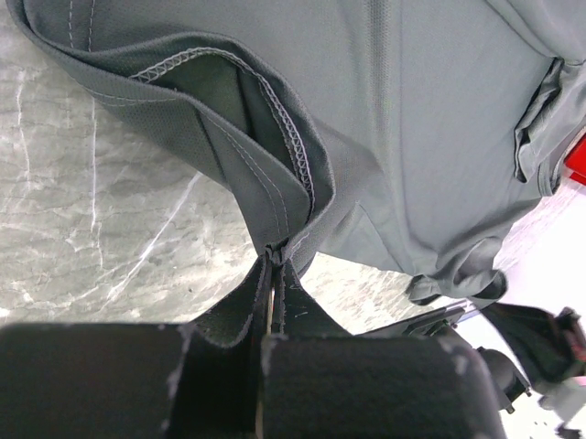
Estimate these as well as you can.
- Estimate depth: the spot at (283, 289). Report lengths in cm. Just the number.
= 10.5
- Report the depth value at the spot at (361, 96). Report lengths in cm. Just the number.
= 20.2
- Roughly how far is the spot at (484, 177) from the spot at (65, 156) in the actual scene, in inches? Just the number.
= 14.3
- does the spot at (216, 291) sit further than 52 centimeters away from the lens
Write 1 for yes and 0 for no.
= 0
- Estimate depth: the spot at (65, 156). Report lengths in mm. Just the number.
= 139
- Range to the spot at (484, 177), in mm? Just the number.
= 363
